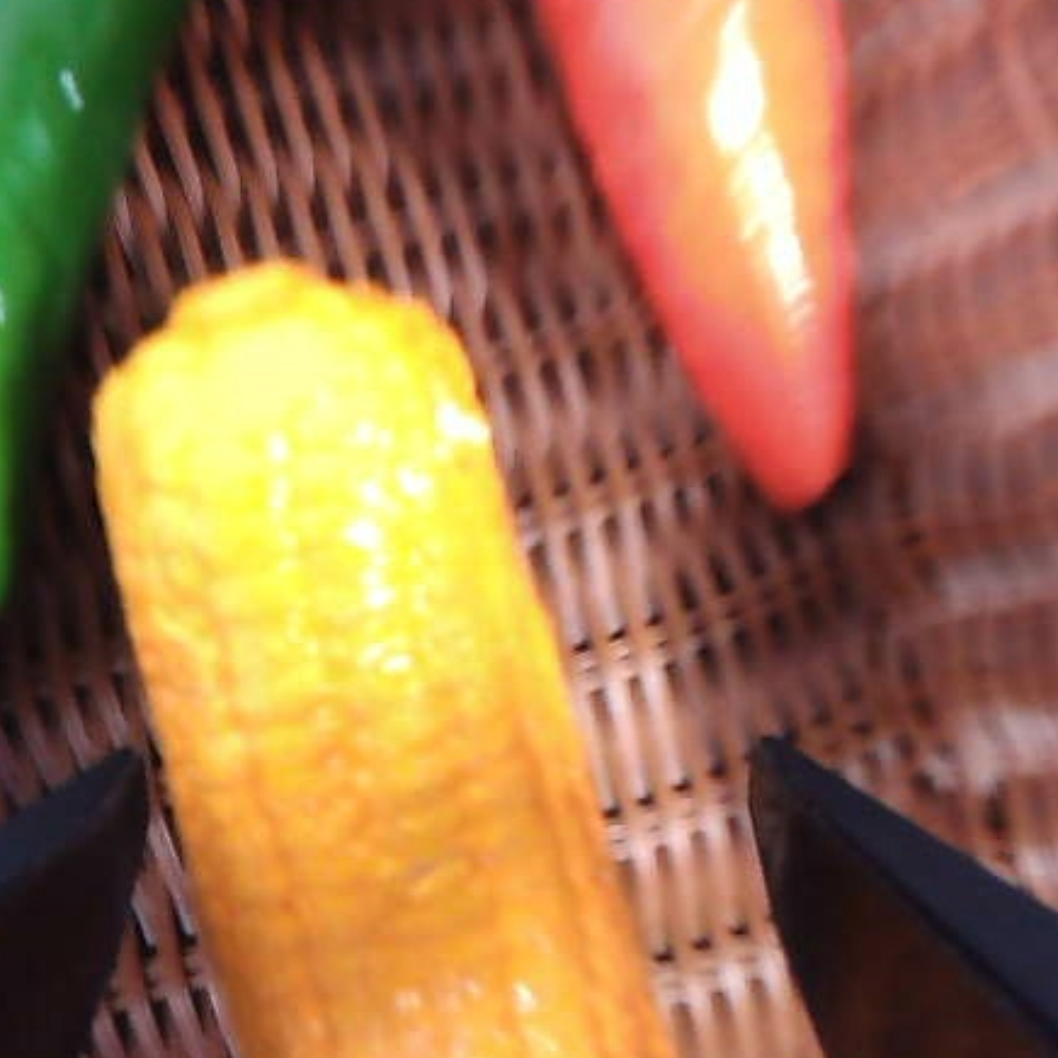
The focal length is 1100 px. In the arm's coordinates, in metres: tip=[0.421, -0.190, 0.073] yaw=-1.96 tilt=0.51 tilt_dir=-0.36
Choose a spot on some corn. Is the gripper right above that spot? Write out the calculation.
Corn: at (374, 726)
Going straight down, the gripper lands at: (461, 773)
Gap right in the picture ≈ -0.009 m
Gap up in the picture ≈ 0.006 m
Picture right, in the arm's axes = (cos(yaw), sin(yaw)) = (cos(-1.96), sin(-1.96)) = (-0.379, -0.925)
Picture up, in the arm's axes = (-sin(yaw), cos(yaw)) = (0.925, -0.379)
Move = gap right × picture right + gap up × picture up = -0.009 × (-0.379, -0.925) + 0.006 × (0.925, -0.379) = (0.009, 0.006) m
New position = tip + move = (0.421, -0.190) + (0.009, 0.006) = (0.430, -0.184) m
Length of the move = √(0.009² + 0.006²) = 0.011 m
Lined up (within 0.02 m)? 0.011 < 0.02, so yes
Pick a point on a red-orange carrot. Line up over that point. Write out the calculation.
Red-orange carrot: at (714, 168)
Going straight down, the gripper lands at: (461, 773)
Gap right in the picture ≈ 0.031 m
Gap up in the picture ≈ 0.072 m
Picture right, in the arm's axes = (cos(yaw), sin(yaw)) = (cos(-1.96), sin(-1.96)) = (-0.379, -0.925)
Picture up, in the arm's axes = (-sin(yaw), cos(yaw)) = (0.925, -0.379)
Move = gap right × picture right + gap up × picture up = 0.031 × (-0.379, -0.925) + 0.072 × (0.925, -0.379) = (0.055, -0.056) m
New position = tip + move = (0.421, -0.190) + (0.055, -0.056) = (0.476, -0.246) m
Length of the move = √(0.055² + (-0.056)²) = 0.078 m
Lined up before the move (within 0.02 m)? 0.078 ≥ 0.02, so no
